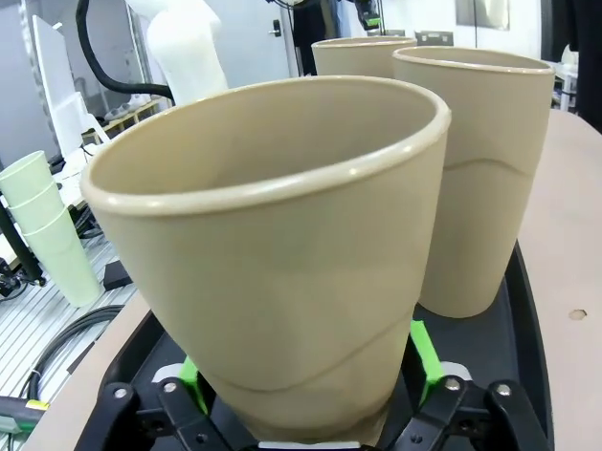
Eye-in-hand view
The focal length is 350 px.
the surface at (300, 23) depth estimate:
328.2 cm
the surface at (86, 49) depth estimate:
54.9 cm
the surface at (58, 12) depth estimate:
210.3 cm
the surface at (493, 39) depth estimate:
295.3 cm
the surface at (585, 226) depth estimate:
25.6 cm
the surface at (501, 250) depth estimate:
17.2 cm
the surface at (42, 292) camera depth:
52.6 cm
